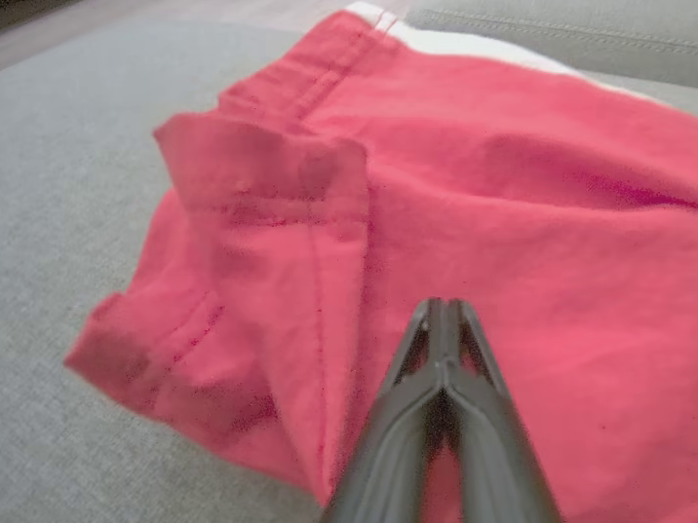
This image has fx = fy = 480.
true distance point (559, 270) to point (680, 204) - 4.4 centimeters
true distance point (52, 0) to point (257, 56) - 215.4 centimeters
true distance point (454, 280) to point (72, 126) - 29.4 centimeters
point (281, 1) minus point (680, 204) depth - 155.7 centimeters
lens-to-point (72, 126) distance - 32.7 centimeters
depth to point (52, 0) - 204.8 centimeters
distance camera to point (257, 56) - 37.3 centimeters
